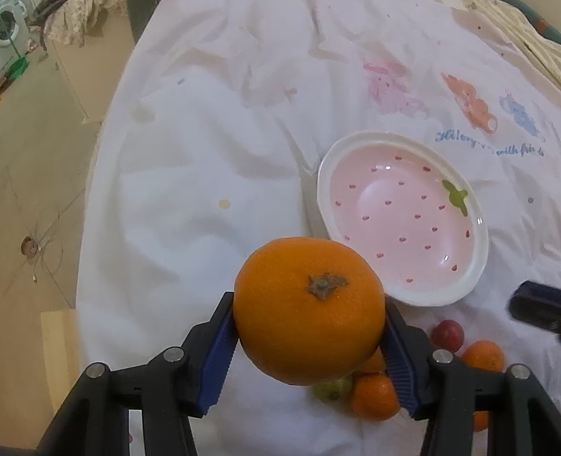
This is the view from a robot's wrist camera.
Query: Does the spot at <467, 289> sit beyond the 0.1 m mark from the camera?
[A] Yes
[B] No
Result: A
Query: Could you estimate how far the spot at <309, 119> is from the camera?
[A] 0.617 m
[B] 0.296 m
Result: B
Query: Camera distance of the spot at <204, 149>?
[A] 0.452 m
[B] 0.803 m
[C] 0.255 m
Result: C
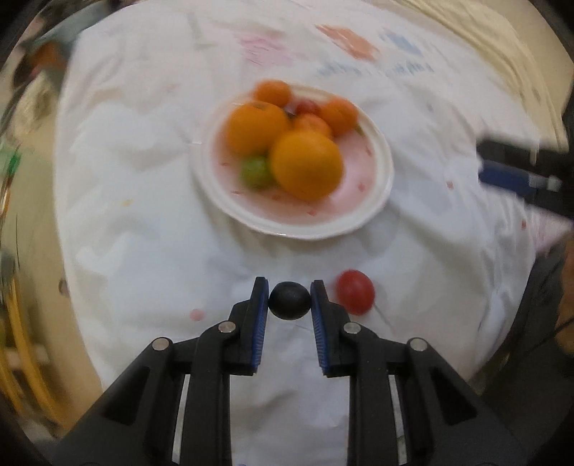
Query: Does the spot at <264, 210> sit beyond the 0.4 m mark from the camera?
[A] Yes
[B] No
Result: B
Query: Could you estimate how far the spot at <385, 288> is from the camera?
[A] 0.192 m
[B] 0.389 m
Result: A
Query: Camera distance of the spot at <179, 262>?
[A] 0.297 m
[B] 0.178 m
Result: B
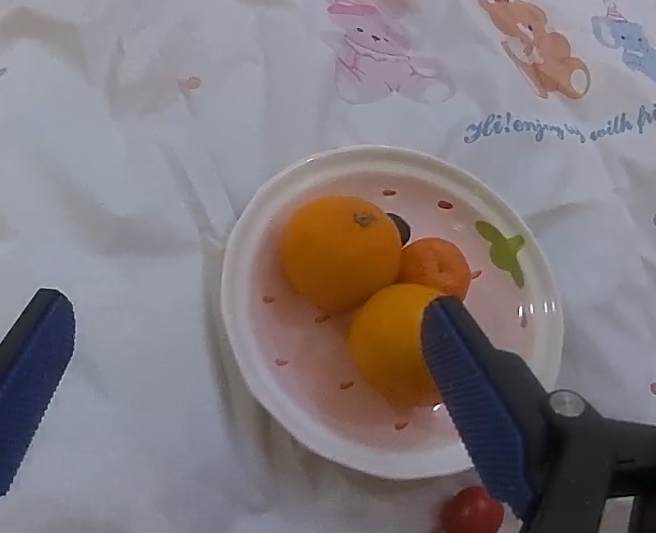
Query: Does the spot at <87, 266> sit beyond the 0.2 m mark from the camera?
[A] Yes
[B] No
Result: A
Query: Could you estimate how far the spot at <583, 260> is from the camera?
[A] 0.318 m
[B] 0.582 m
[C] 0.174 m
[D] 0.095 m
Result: A
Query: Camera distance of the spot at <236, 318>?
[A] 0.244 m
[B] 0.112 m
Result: A
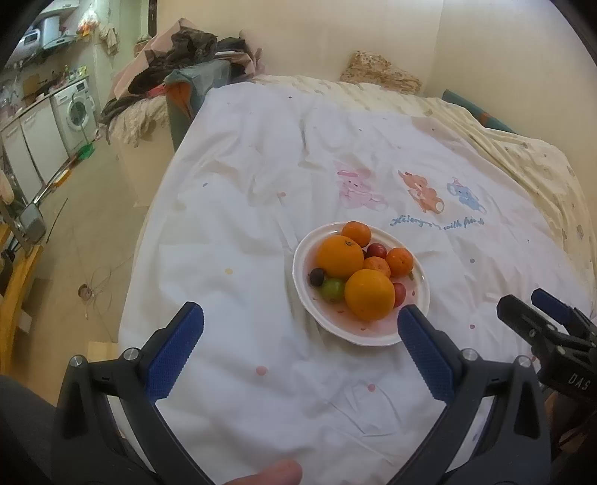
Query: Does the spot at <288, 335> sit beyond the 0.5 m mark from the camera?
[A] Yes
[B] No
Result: B
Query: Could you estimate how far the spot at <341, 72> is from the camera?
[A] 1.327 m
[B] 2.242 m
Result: A
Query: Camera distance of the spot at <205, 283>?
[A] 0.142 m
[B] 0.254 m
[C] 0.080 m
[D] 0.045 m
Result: B
